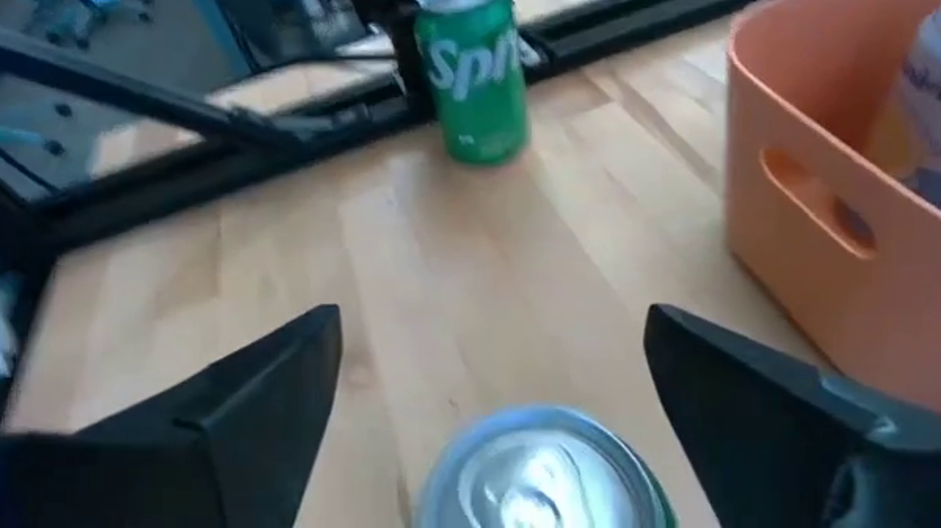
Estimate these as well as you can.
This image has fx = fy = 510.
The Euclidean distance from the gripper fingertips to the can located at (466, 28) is twenty-five centimetres.
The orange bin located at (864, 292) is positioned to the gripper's right.
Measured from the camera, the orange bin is nineteen centimetres away.
